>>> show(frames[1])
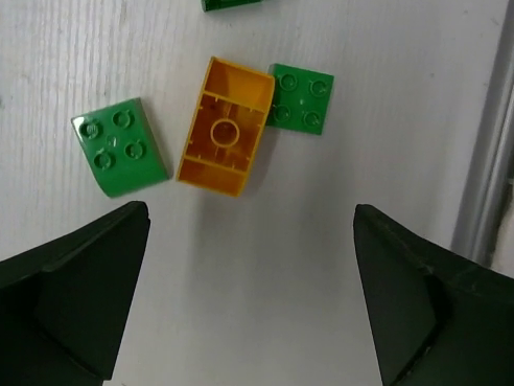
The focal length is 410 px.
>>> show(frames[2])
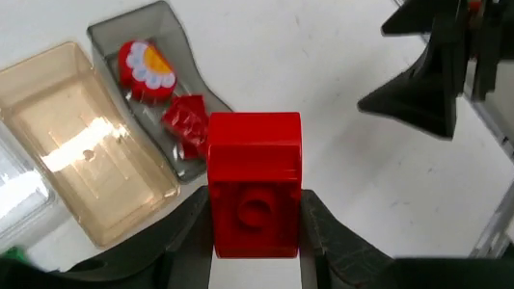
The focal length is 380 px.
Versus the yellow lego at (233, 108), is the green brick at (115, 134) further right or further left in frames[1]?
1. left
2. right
1

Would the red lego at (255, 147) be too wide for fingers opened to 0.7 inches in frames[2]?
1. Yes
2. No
1

